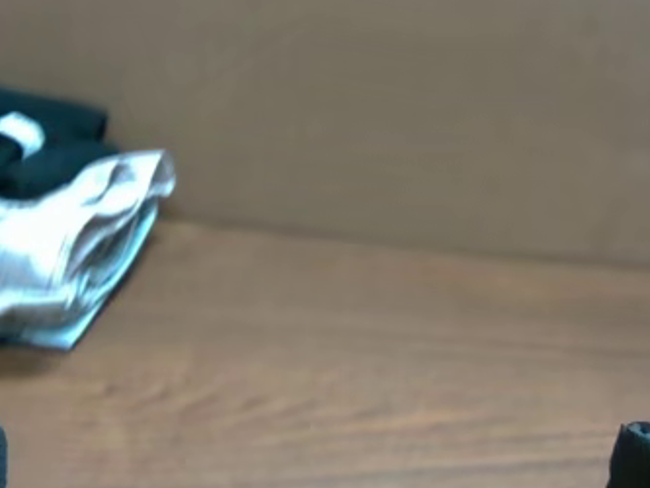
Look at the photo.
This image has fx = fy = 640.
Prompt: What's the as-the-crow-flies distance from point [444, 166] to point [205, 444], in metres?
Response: approx. 0.361 metres

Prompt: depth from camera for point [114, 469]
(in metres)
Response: approx. 0.345 metres

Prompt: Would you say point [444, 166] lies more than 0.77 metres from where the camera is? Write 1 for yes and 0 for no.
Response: 0

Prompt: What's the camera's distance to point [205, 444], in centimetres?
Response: approx. 37.1 centimetres

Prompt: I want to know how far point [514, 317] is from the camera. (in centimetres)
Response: approx. 55.4 centimetres

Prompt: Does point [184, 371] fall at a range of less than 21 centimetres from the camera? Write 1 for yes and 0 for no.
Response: 0

